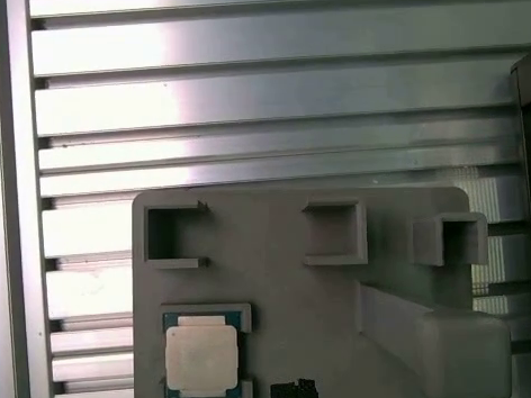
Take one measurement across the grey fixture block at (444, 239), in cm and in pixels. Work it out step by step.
Physical size ≈ 4.6 cm
Edges: (410, 239), (487, 239)
Apparent size = 487 − 410 = 77 px
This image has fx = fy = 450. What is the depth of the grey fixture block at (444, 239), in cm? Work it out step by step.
Distance = focal length × physical size / apparent size = 450 × 4.6 / 77 = 26.9 cm
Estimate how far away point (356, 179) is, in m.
0.296
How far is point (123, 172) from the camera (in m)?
0.292
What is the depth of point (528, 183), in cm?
28.0
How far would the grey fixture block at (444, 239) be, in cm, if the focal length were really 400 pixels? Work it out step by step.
Distance = focal length × physical size / apparent size = 400 × 4.6 / 77 = 23.9 cm
